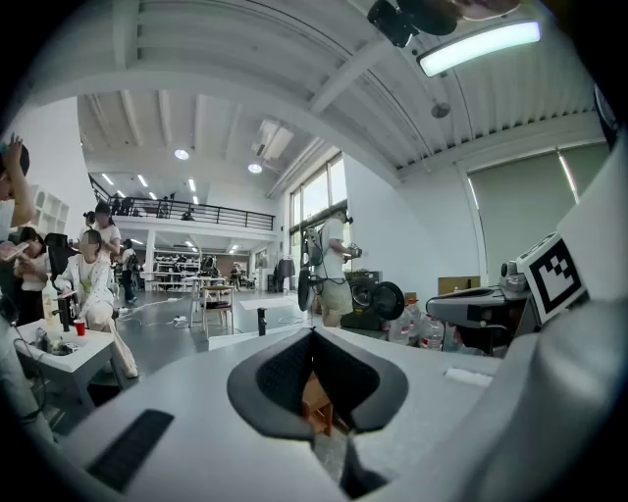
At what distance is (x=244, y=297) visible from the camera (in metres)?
4.178

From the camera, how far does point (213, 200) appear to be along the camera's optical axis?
507.7 cm

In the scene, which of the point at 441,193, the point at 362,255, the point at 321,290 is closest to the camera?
the point at 321,290

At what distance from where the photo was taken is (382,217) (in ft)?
8.425

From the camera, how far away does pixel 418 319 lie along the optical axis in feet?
5.500

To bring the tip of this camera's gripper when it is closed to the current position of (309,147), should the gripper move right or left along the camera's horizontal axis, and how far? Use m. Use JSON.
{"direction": "left", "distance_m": 0.184}

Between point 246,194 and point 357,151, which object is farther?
point 246,194

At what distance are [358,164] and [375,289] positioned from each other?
2.676 meters

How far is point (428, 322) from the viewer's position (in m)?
1.371

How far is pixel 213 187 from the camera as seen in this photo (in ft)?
16.622

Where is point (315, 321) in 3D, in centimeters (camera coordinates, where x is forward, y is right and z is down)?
(250.1, -0.1, 119.7)

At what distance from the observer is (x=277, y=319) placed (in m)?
2.505

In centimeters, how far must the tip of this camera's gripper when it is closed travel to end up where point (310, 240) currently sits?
141.9

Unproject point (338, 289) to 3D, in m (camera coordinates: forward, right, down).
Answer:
(1.415, 0.219, 0.352)

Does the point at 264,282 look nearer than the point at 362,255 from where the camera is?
No

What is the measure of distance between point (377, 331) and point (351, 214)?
91.25 inches

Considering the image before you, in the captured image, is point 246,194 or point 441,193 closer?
point 441,193

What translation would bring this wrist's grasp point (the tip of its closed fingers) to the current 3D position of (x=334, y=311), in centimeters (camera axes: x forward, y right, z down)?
(133.1, 18.0, 53.0)

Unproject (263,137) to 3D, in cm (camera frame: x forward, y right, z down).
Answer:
(369.6, -157.1, -351.2)

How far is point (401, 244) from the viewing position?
90.32 inches

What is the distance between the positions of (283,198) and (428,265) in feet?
18.334

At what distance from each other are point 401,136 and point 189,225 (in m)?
6.445

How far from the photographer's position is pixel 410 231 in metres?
2.174

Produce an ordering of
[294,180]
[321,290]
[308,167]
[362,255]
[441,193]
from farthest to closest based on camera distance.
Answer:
[294,180]
[308,167]
[362,255]
[441,193]
[321,290]

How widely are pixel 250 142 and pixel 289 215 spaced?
3.099m

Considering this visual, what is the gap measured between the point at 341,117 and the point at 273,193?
17.518 feet

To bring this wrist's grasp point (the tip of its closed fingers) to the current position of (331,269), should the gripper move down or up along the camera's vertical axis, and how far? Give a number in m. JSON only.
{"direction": "down", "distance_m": 0.098}
